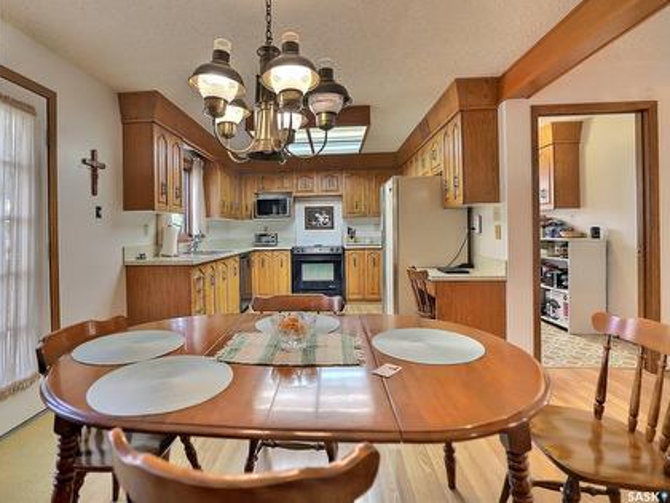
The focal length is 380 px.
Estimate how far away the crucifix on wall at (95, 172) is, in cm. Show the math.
Edge pixels: (84, 157), (95, 196)
True size ≈ 29.4 cm
Apparent size = √((95 - 84)² + (196 - 157)²) = 41 px
Distance = focal length × true size / apparent size = 380 × 29.4 / 41 = 272.5 cm
